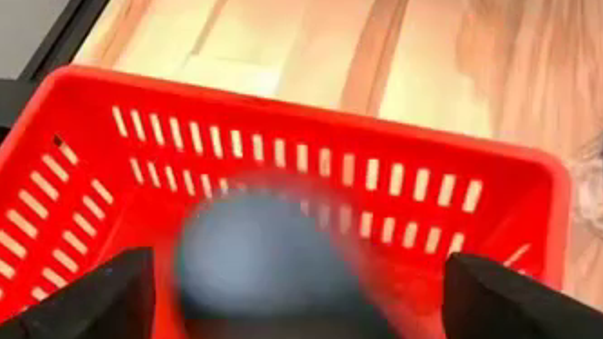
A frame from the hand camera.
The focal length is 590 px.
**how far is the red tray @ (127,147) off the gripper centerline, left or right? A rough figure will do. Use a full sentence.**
For the fingers to line up with the red tray, the hand should shift 50mm left.

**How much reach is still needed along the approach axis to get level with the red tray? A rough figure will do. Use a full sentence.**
Depth-wise, along the approach, the red tray lies in front of the fingers by 96mm.

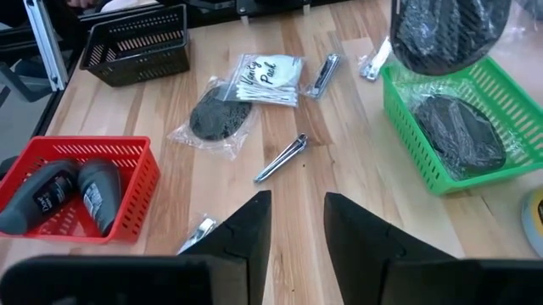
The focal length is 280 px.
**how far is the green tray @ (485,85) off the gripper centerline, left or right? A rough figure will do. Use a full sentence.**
For the fingers to line up with the green tray @ (485,85), the hand should shift 221mm right.

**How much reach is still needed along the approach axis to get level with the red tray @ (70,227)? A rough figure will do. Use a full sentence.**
Depth-wise, along the approach, the red tray @ (70,227) lies in front of the fingers by 162mm.

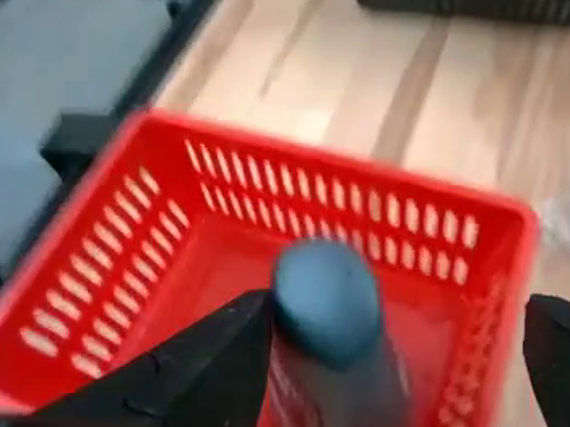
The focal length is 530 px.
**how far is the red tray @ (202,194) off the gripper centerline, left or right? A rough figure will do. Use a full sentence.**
For the fingers to line up with the red tray, the hand should shift 73mm left.

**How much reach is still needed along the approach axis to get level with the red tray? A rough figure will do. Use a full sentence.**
Depth-wise, along the approach, the red tray lies in front of the fingers by 119mm.

